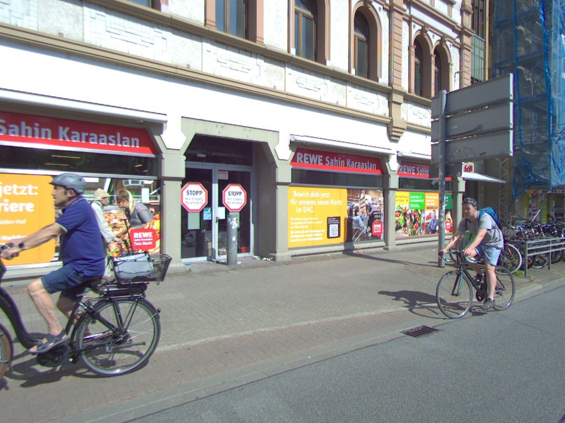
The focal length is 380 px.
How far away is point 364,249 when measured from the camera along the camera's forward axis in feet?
39.2

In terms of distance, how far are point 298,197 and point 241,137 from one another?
7.72 ft

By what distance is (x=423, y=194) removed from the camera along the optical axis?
45.8 feet

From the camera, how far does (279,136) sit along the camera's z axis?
964cm

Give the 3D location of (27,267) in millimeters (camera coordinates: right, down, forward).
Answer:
(-2065, 437, 3103)

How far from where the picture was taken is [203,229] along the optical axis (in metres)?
10.3

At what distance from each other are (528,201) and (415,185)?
8.32m

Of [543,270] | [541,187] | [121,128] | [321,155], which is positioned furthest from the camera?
[541,187]

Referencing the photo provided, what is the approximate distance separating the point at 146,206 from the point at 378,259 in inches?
242

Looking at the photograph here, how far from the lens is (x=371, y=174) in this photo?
518 inches

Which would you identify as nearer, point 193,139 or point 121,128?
point 121,128

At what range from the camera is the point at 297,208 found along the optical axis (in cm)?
1038

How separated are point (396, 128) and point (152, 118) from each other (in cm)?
800

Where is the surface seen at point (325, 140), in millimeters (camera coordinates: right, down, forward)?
(1173, -1869, 10259)

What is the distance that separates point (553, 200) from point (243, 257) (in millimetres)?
21068

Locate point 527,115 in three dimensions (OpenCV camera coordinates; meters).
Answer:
(13.03, -4.92, 19.58)

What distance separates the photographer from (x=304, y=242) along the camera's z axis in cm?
1052

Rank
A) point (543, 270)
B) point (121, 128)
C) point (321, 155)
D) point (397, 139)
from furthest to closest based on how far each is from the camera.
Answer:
point (397, 139)
point (321, 155)
point (543, 270)
point (121, 128)

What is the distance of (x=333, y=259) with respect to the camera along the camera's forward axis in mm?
10098

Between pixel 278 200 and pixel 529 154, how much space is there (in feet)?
55.1

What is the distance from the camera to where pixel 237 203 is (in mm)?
10011

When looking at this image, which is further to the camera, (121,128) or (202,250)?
(202,250)

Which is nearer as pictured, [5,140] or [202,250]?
[5,140]
